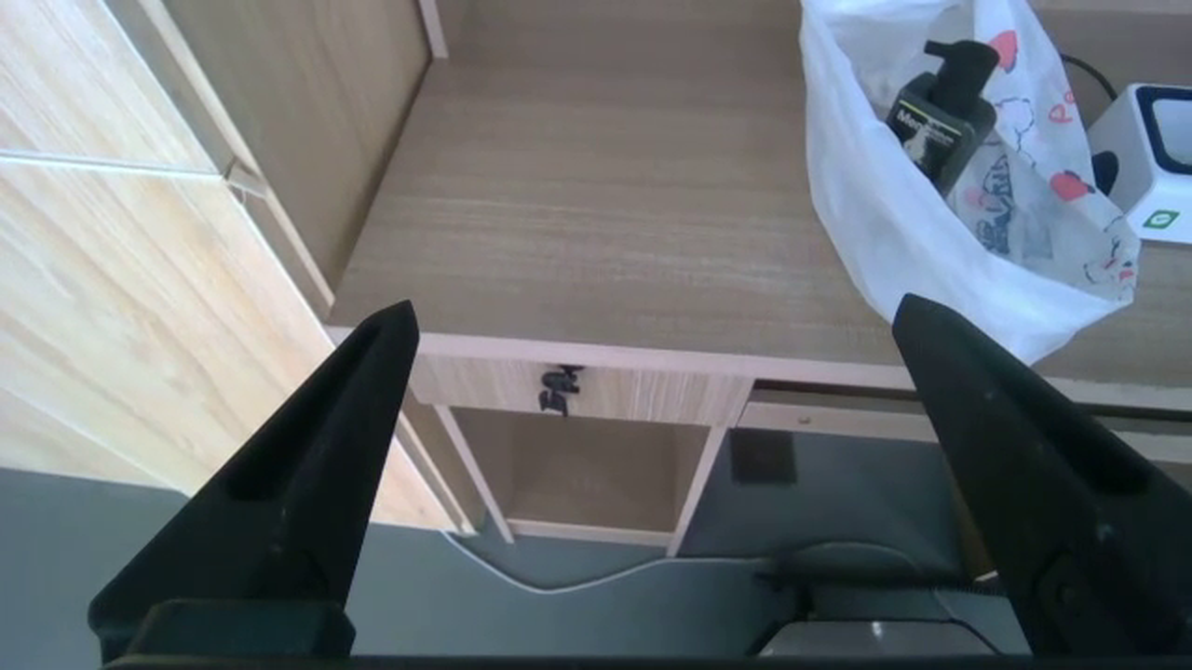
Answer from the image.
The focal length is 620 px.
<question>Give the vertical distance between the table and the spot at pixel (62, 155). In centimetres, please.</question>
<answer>11.3cm</answer>
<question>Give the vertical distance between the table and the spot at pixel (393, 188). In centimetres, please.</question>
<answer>0.0cm</answer>
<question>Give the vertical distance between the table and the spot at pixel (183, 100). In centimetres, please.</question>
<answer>15.6cm</answer>
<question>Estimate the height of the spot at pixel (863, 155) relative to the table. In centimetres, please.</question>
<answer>9.5cm</answer>
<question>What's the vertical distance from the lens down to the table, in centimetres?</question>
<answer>36.6cm</answer>
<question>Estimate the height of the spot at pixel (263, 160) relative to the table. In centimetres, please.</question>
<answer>10.0cm</answer>
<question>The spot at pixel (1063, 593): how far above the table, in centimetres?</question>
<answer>27.9cm</answer>
